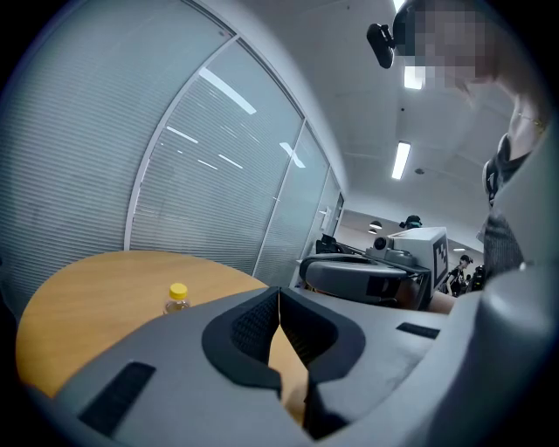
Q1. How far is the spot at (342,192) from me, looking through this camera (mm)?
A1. 3142

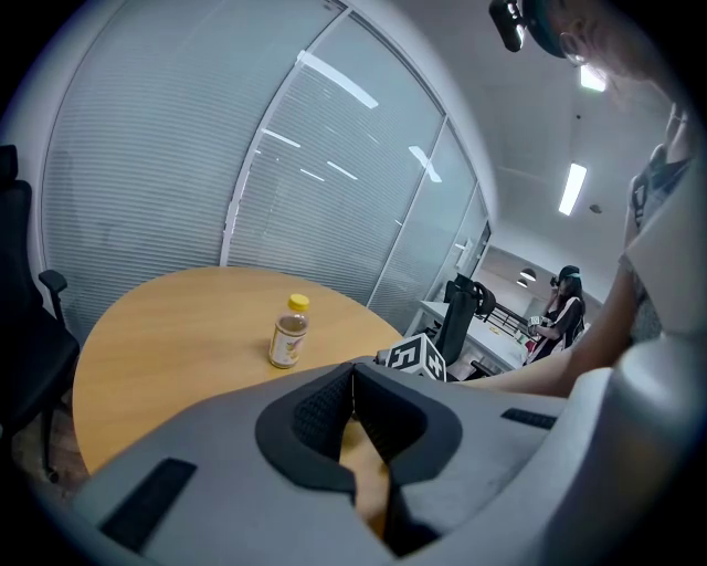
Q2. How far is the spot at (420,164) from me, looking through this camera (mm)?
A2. 1071

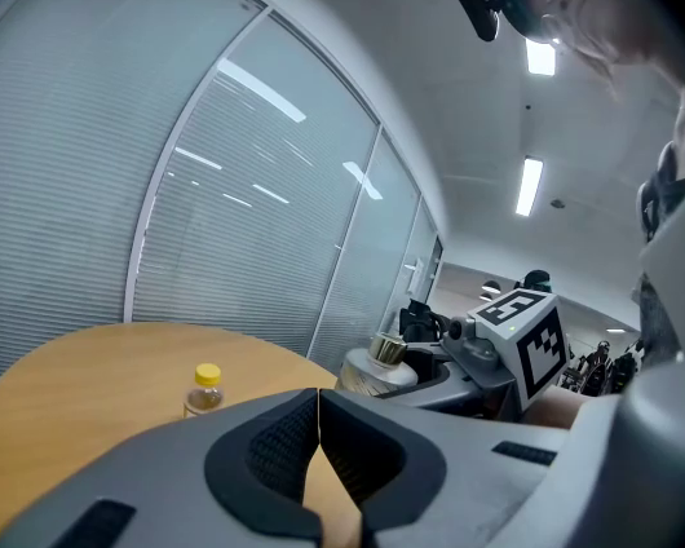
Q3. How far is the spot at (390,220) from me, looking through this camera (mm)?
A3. 1809

